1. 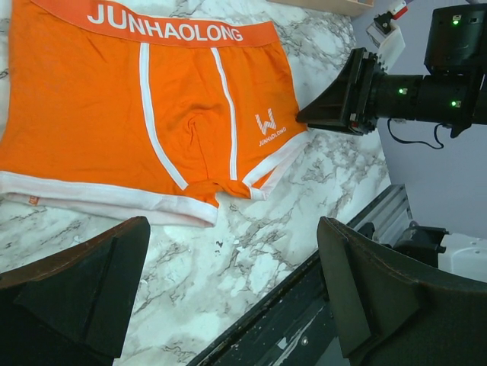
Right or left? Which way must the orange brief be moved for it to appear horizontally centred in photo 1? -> right
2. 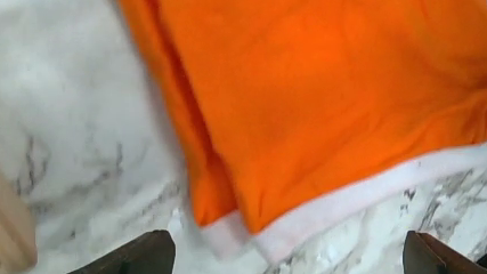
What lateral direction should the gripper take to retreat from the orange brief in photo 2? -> left
